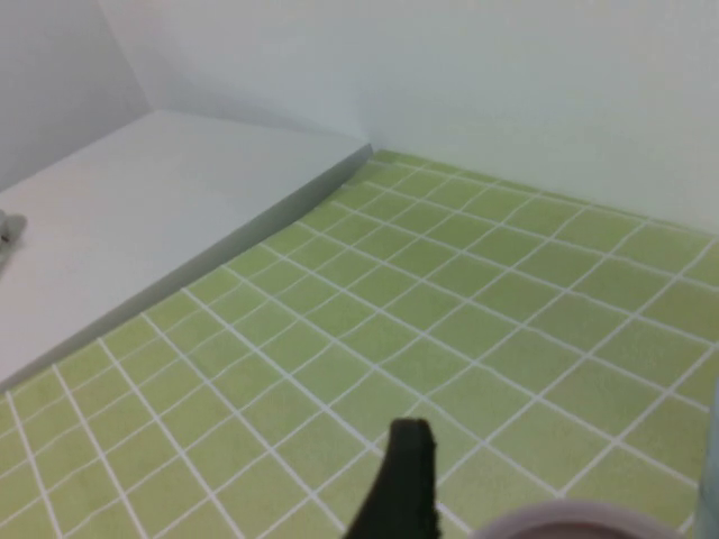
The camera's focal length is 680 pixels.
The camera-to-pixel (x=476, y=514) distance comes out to 34.0 centimeters.
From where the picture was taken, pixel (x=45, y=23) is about 106.8 centimeters away.
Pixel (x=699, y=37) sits 39.3 centimeters from the camera.
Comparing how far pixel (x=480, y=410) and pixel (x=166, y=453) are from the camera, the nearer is pixel (x=480, y=410).
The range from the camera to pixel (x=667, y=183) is 47.5 centimeters.
